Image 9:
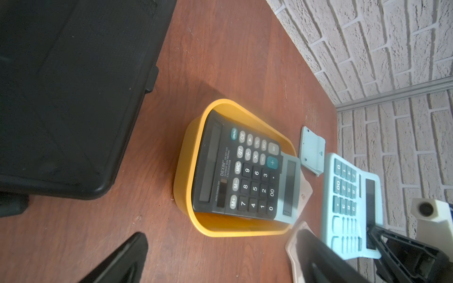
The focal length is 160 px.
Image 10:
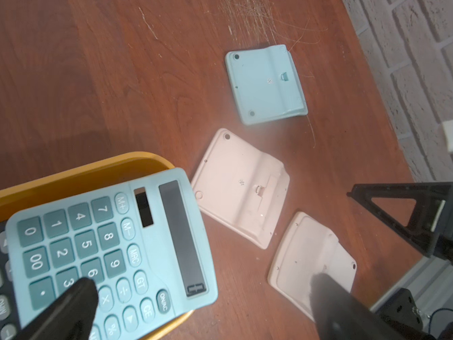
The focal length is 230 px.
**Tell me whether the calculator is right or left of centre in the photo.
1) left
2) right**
1)

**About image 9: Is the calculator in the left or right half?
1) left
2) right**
2)

